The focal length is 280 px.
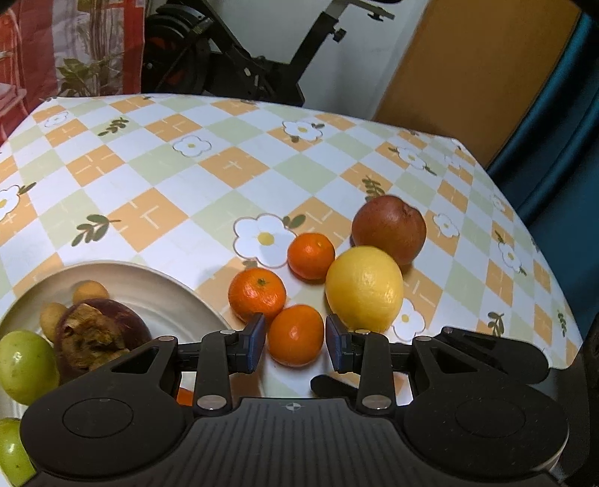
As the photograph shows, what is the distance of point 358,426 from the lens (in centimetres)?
5.0

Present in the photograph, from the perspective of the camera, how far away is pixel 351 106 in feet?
3.565

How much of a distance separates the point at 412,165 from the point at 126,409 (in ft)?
1.397

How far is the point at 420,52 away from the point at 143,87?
1.043 meters

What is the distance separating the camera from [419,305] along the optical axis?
0.745 ft

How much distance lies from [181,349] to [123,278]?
3.64 inches

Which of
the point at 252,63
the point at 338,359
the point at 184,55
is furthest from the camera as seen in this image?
the point at 184,55

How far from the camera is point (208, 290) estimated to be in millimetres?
188

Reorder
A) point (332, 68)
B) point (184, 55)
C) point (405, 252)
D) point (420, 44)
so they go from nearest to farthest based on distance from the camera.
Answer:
point (405, 252) < point (420, 44) < point (184, 55) < point (332, 68)

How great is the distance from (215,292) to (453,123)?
0.613 m

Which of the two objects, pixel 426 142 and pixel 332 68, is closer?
pixel 426 142

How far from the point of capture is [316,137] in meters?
0.346

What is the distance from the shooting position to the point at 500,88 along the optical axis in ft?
1.297

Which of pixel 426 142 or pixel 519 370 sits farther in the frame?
pixel 426 142

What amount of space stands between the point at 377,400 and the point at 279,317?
0.357 ft

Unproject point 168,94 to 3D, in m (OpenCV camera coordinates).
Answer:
(-0.188, -0.239, 0.342)

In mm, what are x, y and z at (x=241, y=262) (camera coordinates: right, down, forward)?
(-39, 6, 208)

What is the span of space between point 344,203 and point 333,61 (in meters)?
0.998

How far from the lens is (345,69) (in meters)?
0.963

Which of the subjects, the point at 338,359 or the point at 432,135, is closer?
the point at 338,359

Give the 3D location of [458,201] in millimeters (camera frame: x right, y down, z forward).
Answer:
(240, -76, 353)

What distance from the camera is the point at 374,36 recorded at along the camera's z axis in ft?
2.672

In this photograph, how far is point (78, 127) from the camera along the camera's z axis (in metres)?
0.253
